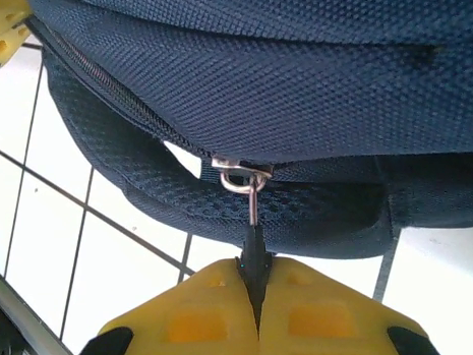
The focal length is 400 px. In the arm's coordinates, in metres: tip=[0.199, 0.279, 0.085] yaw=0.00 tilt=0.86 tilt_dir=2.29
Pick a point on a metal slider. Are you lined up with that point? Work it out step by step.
Metal slider: pixel (239, 165)
Spot straight below the gripper: (378, 248)
Gap right in the image ~ -0.003 m
Gap up in the image ~ 0.028 m
Image right, in the arm's axes = (cos(yaw), sin(yaw)) = (cos(0.00), sin(0.00)) = (1.000, 0.000)
Image up, in the arm's axes = (-sin(yaw), cos(yaw)) = (0.000, 1.000)
Move = gap right * image right + gap up * image up = -0.003 * (1.000, 0.000) + 0.028 * (0.000, 1.000) = (-0.003, 0.028) m
Goal = tip + move = (0.199, 0.279) + (-0.003, 0.028) = (0.196, 0.307) m
Distance to move = sqrt((-0.003)**2 + 0.028**2) = 0.028 m
Lined up (within 0.02 m)? 0.028 >= 0.02, so no
